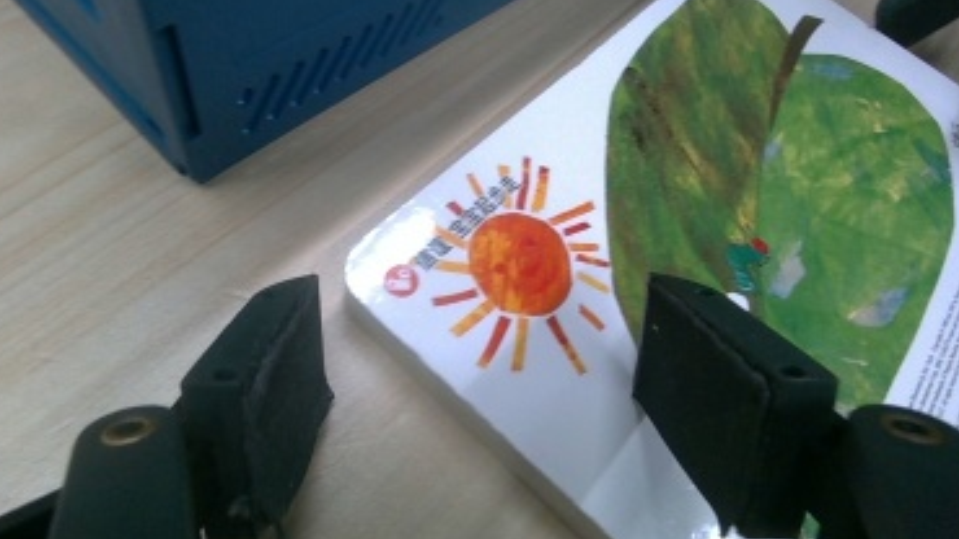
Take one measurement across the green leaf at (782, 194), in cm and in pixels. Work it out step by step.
Real size ≈ 8.7 cm
Edge pixels: (609, 140), (948, 247)
Apparent size = √((948 − 609)² + (247 − 140)²) = 355 px
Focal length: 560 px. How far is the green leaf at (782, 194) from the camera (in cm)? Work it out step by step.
Depth = focal length × real size / apparent size = 560 × 8.7 / 355 = 13.7 cm
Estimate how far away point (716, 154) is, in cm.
13.9
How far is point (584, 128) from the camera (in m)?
0.14
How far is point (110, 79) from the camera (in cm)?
11.9
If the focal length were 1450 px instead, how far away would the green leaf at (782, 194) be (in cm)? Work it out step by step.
Depth = focal length × real size / apparent size = 1450 × 8.7 / 355 = 35.5 cm
